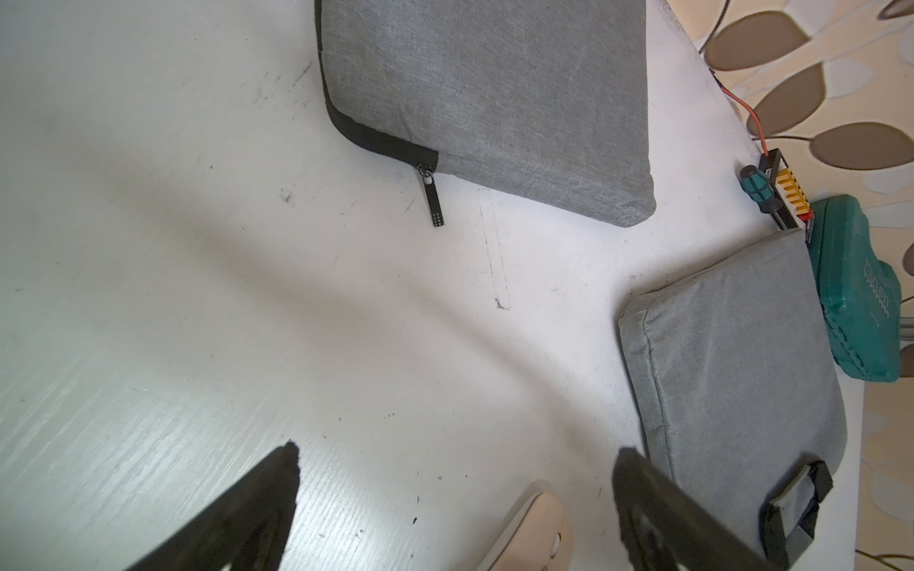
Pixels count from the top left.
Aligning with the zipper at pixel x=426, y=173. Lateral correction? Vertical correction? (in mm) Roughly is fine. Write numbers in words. left: nineteen millimetres / up: fifty-four millimetres
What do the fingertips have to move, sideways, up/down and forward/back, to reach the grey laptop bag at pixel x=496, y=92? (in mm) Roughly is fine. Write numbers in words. right: twenty-seven millimetres / up: ninety-nine millimetres / forward: one hundred eighty-two millimetres
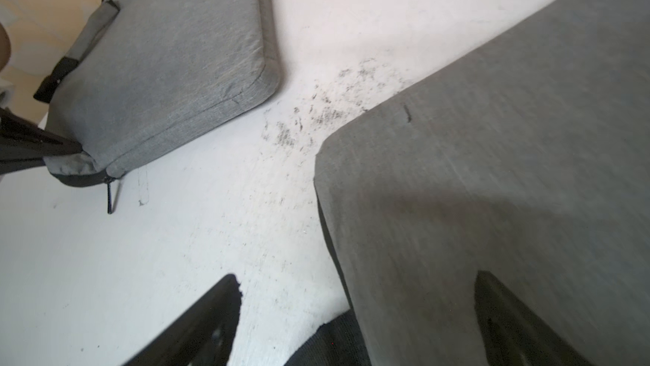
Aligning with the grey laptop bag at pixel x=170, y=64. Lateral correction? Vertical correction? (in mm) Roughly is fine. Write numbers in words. left: two hundred seventeen millimetres / up: thirty-eight millimetres
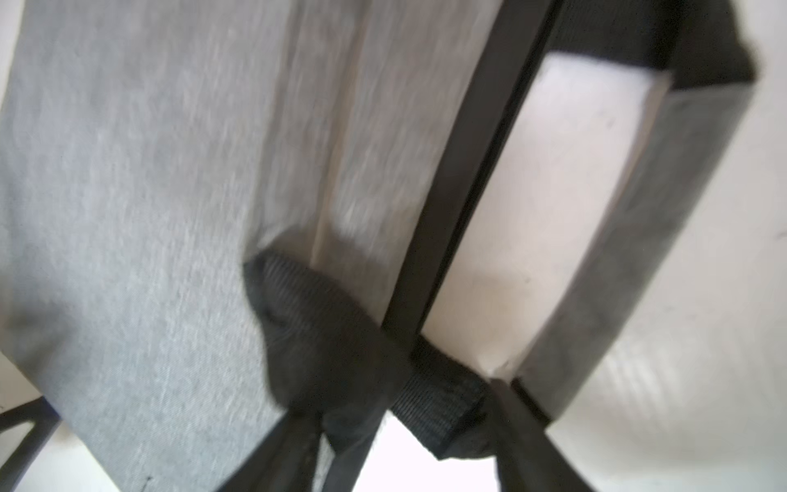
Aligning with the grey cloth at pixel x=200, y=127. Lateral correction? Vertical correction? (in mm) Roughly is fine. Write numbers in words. left: seventy millimetres / up: seventy-nine millimetres
